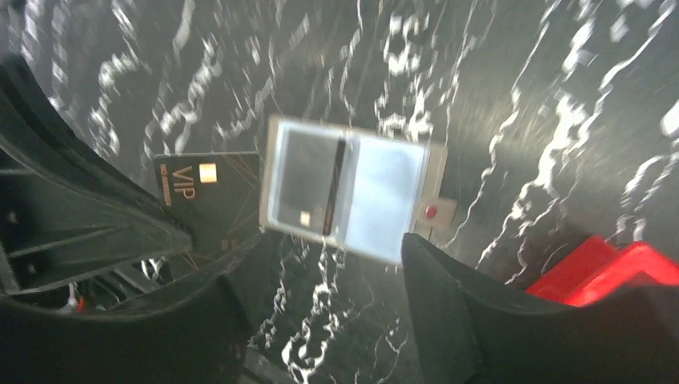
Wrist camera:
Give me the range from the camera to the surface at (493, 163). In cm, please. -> Roughly 25.6 centimeters from the viewpoint.
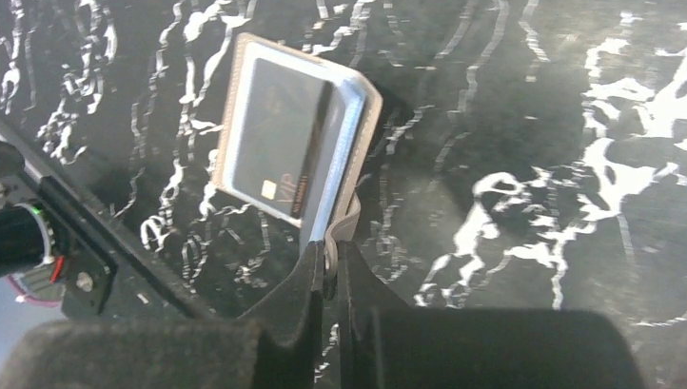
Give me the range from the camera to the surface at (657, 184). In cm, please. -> Roughly 17.8 centimeters from the viewpoint.
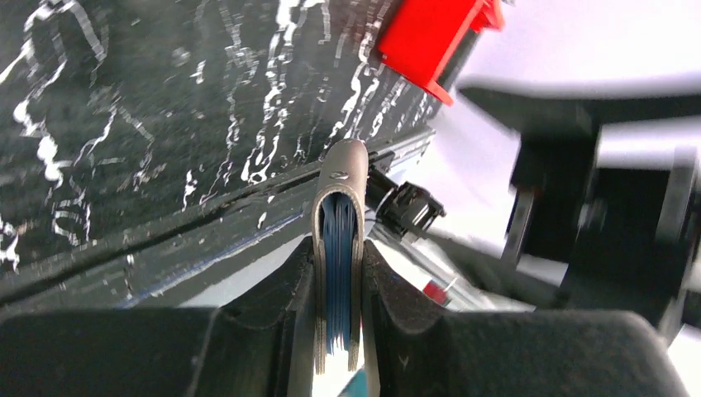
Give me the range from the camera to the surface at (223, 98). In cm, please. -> Roughly 27.7 centimeters from the viewpoint.
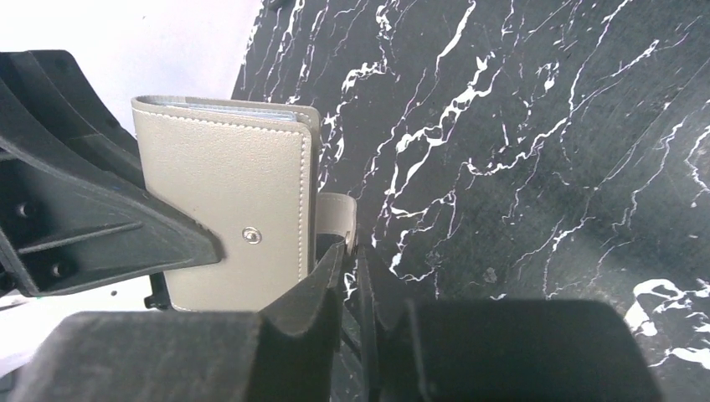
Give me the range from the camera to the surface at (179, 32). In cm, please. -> Roughly 54.5 centimeters from the viewpoint.
